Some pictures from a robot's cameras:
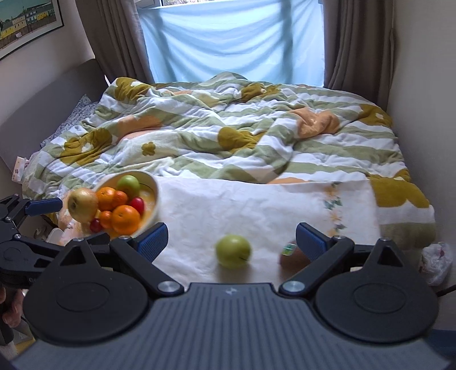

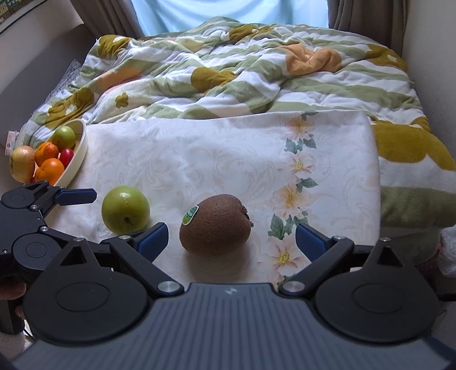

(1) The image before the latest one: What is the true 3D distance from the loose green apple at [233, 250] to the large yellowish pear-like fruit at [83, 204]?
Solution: 28.4 cm.
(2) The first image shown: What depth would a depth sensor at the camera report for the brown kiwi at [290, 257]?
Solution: 27.3 cm.
